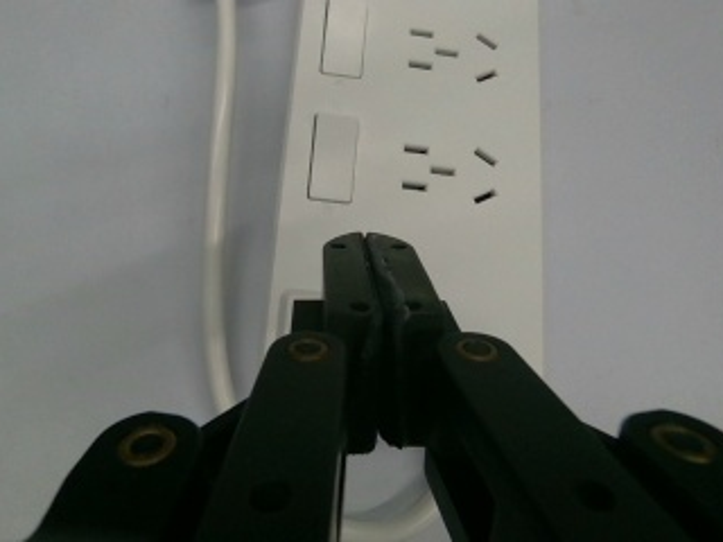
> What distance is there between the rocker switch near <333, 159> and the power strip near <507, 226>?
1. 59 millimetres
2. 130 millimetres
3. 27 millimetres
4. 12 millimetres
1.
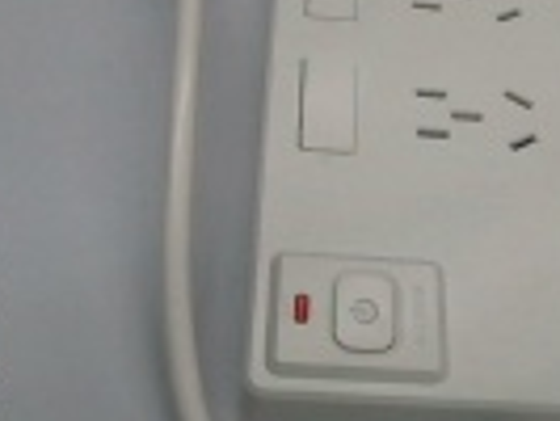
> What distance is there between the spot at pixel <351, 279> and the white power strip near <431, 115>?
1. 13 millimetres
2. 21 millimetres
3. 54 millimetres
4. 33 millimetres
3.
